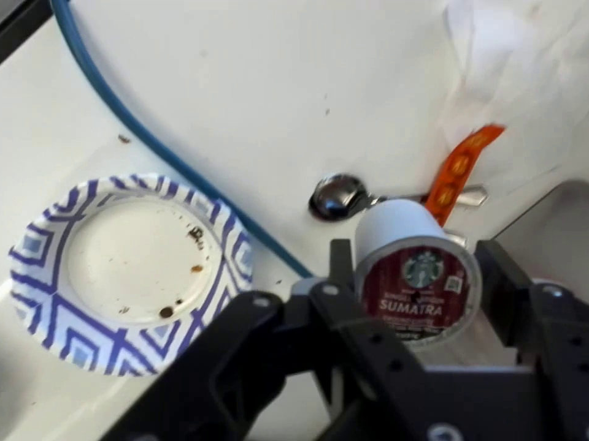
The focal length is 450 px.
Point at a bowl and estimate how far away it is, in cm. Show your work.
Position in the image: (130, 263)
Endpoints: (43, 346), (204, 195)
Size in the image = sqrt((204 - 43)^2 + (346 - 195)^2) = 221 px
Physical size: about 14.7 cm
Depth = focal length * physical size / size in the image = 450 * 14.7 / 221 = 29.9 cm
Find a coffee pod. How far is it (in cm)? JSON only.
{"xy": [412, 275], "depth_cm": 15.8}
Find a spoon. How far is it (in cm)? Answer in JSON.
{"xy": [338, 195], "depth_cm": 33.9}
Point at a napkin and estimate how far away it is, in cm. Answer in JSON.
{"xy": [523, 86], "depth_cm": 37.1}
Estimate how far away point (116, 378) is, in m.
0.363
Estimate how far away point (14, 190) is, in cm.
29.2
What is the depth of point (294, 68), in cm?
31.5
